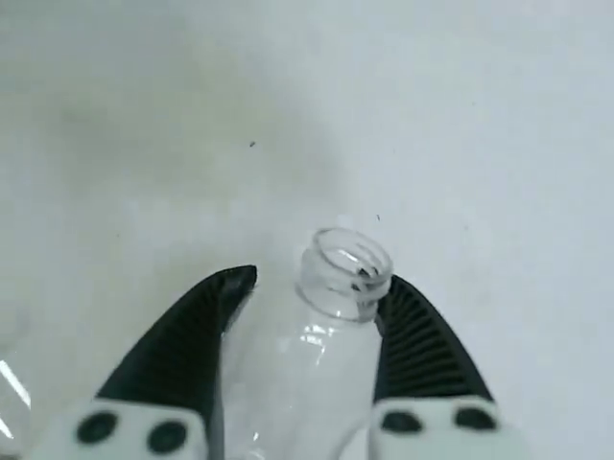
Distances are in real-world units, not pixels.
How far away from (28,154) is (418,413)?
6.26 inches

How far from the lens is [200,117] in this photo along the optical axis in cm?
15.5

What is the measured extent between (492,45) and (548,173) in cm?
5.2

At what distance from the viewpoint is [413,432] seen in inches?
2.90

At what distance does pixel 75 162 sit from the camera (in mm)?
159

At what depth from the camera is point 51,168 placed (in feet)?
0.525

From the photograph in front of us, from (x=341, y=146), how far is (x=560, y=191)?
0.084 metres

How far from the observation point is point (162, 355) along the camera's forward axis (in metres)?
0.093

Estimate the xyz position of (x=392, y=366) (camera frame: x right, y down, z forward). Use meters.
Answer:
(0.017, 0.030, 0.095)

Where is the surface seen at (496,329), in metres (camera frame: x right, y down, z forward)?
(0.077, 0.042, 0.185)

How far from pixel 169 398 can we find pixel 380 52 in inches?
4.84

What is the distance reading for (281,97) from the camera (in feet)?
0.502

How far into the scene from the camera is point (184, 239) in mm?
170

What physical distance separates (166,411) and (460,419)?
0.052 m

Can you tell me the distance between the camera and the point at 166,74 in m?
0.150

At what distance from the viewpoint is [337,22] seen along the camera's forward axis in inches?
5.65

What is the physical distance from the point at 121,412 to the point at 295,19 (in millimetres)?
125

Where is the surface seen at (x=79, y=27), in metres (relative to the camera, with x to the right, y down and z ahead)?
(-0.079, -0.068, 0.145)
